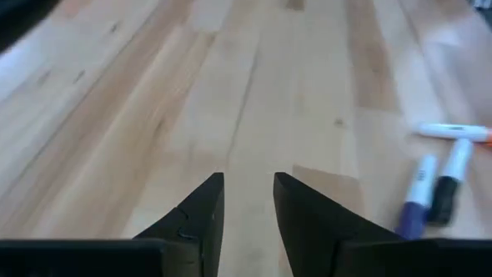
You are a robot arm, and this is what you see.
State which side of the image the black-capped marker @ (450, 179) should be moved toward to align with the gripper. -> left
Can you confirm whether the gripper is to the right of the purple-capped marker @ (419, 200)? (Y/N) -> N
Which vertical direction in the image takes the gripper toward the purple-capped marker @ (419, 200), down or up? -> down
